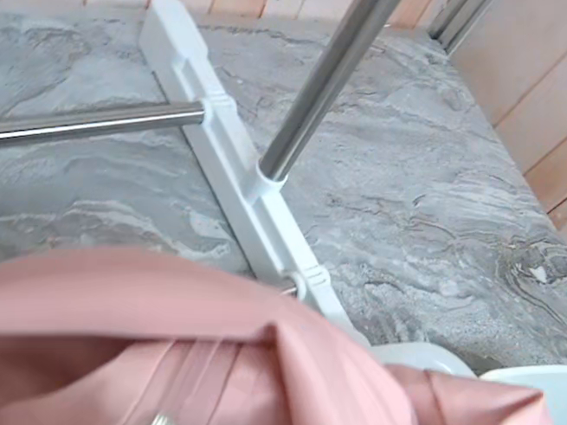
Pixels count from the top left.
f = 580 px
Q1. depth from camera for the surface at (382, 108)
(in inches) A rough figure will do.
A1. Roughly 25 in

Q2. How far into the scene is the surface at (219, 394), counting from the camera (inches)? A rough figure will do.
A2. Roughly 6 in

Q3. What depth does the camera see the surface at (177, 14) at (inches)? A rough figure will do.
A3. Roughly 19 in

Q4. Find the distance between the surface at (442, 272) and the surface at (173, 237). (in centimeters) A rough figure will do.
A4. Roughly 26 cm

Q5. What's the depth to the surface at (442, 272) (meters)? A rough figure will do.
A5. Roughly 0.54 m

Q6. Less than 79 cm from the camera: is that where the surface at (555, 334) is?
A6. Yep

